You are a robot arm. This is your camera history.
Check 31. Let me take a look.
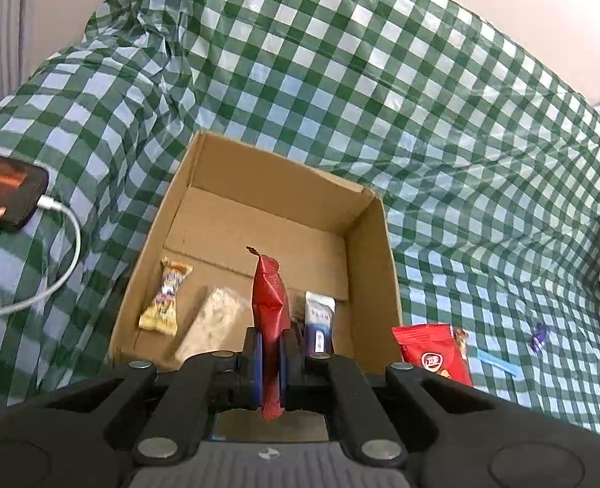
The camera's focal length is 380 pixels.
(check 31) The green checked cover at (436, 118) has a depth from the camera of 66.5 centimetres.
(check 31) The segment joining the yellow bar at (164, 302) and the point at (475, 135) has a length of 64.3 centimetres.
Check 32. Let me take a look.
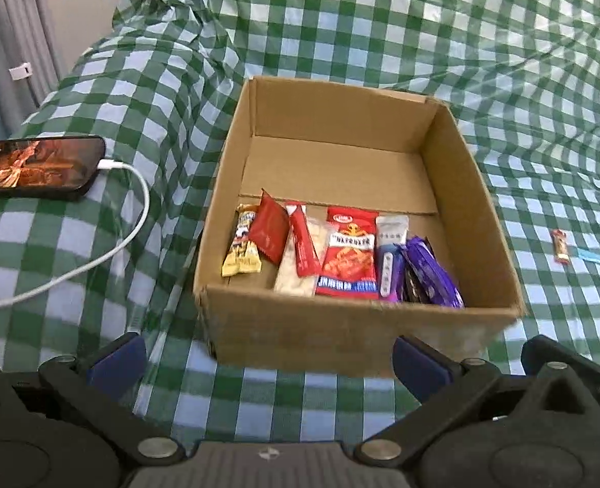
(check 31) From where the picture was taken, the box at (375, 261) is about 49.7 centimetres away.
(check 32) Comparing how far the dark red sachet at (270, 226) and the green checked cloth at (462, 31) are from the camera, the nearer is the dark red sachet.
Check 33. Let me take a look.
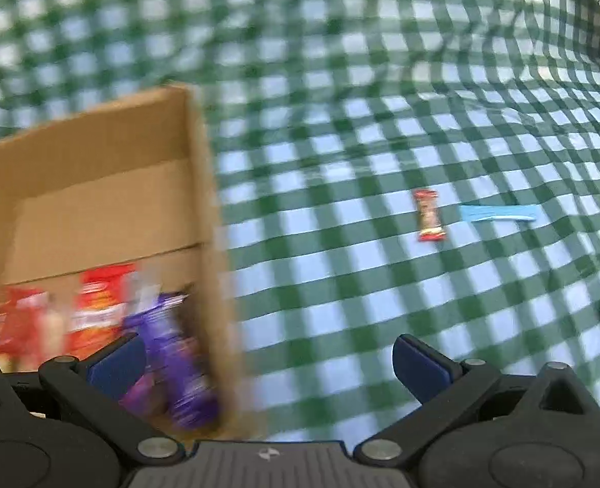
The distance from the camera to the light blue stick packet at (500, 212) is 41.1 centimetres.
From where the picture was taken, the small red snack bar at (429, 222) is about 40.5 centimetres away.
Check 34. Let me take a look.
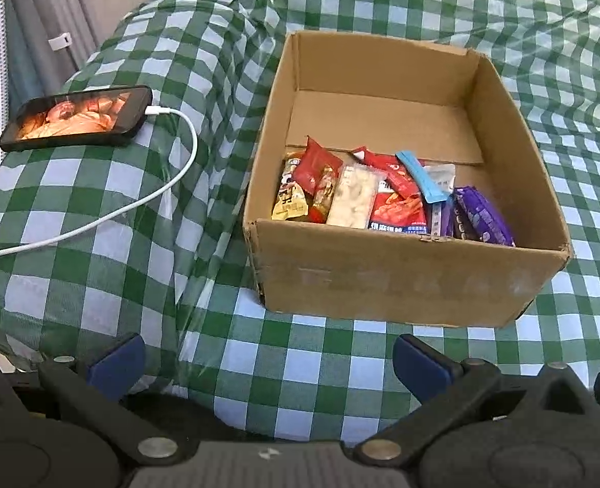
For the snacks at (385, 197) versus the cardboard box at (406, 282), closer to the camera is the cardboard box.
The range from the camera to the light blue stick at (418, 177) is 41.0 centimetres.
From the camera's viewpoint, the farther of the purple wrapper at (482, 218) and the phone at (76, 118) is the purple wrapper.
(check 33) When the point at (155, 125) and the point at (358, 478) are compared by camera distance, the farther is the point at (155, 125).
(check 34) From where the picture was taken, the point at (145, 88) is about 32.3 centimetres away.
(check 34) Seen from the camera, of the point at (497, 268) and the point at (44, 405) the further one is the point at (497, 268).
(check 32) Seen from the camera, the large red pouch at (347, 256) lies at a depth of 41.1 centimetres.
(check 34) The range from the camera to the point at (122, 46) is 39.1 centimetres.
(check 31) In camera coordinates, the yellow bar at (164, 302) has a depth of 37.4 centimetres.
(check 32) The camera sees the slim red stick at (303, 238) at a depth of 38.8 centimetres.
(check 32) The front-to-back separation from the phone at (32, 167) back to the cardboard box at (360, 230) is 16.1 centimetres.
